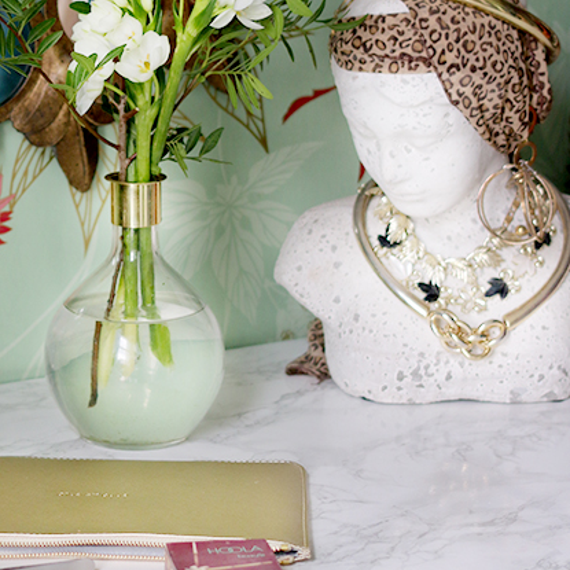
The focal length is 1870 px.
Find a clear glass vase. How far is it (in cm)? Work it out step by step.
Location: (133, 339)
Endpoints: (133, 183), (136, 449)
Size in pixels = √((136 - 133)² + (449 - 183)²) = 266 px
True size ≈ 17.8 cm
Depth = focal length × true size / size in pixels = 1870 × 17.8 / 266 = 125.1 cm
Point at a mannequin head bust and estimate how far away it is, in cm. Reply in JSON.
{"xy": [429, 195], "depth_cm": 130.7}
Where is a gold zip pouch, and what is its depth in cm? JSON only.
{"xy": [87, 504], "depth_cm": 115.6}
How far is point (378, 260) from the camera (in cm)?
134.7
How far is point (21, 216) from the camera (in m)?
1.408
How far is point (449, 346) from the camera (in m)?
1.331
